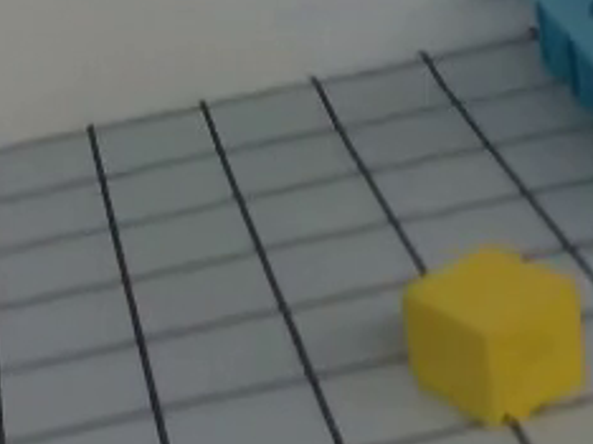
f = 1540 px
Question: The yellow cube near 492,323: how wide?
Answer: 5.2 cm

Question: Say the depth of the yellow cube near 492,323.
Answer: 45.1 cm

